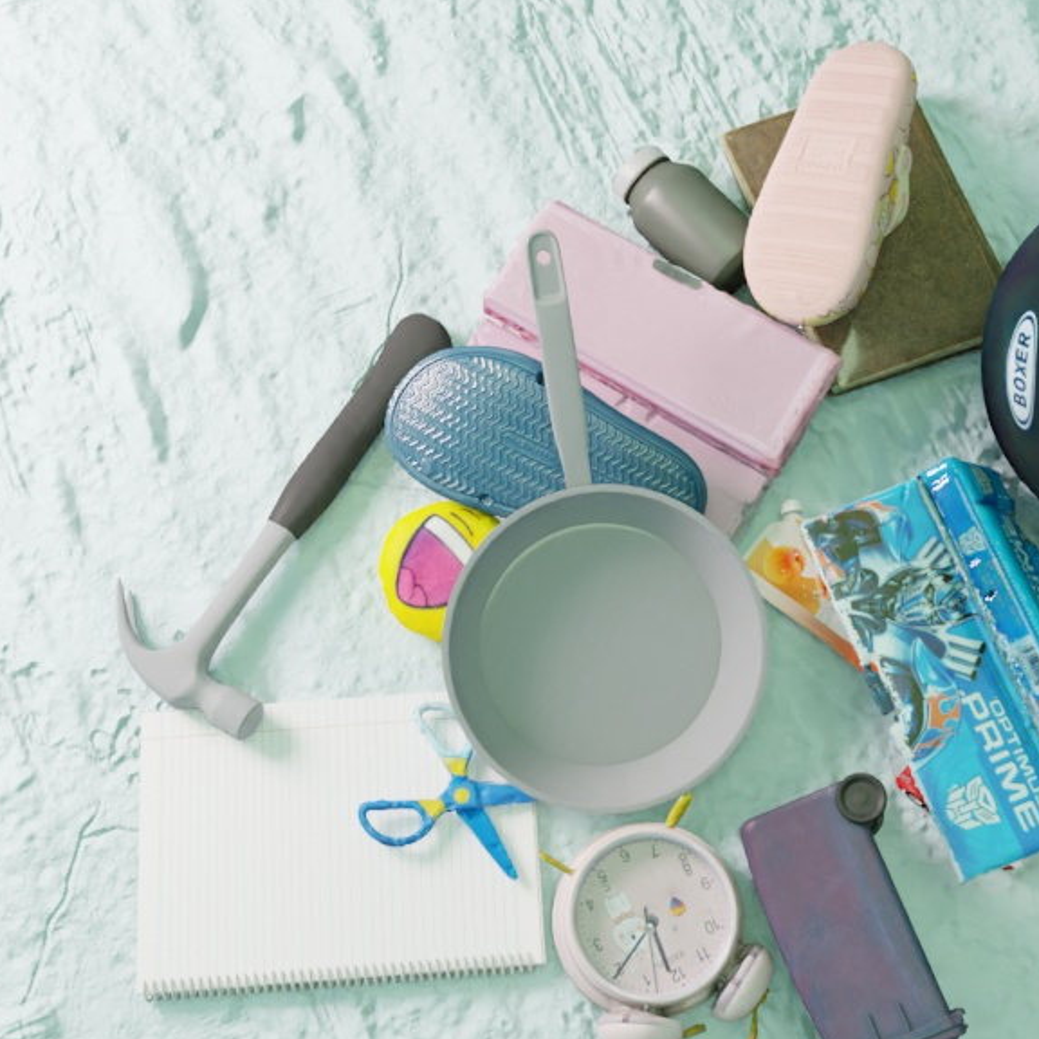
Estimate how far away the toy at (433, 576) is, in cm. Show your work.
Edge pixels: (463, 504), (402, 626)
Physical size ~ 8.8 cm
Size in pixels = sqrt((463 - 402)**2 + (626 - 504)**2) = 136 px
Focal length ~ 1660 px
Depth = focal length * physical size / size in pixels = 1660 * 8.8 / 136 = 107.4 cm
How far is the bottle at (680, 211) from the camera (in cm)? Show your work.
Edge pixels: (621, 166), (744, 282)
Physical size ~ 11.6 cm
Size in pixels = sqrt((744 - 621)**2 + (282 - 166)**2) = 169 px
Depth = focal length * physical size / size in pixels = 1660 * 11.6 / 169 = 113.9 cm
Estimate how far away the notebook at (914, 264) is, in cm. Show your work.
Edge pixels: (789, 112), (909, 370)
Physical size ~ 19.8 cm
Size in pixels = sqrt((909 - 789)**2 + (370 - 112)**2) = 285 px
Depth = focal length * physical size / size in pixels = 1660 * 19.8 / 285 = 115.3 cm
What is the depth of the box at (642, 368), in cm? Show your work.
Edge pixels: (505, 262), (796, 447)
Physical size ~ 22.9 cm
Size in pixels = sqrt((796 - 505)**2 + (447 - 262)**2) = 345 px
Depth = focal length * physical size / size in pixels = 1660 * 22.9 / 345 = 110.2 cm
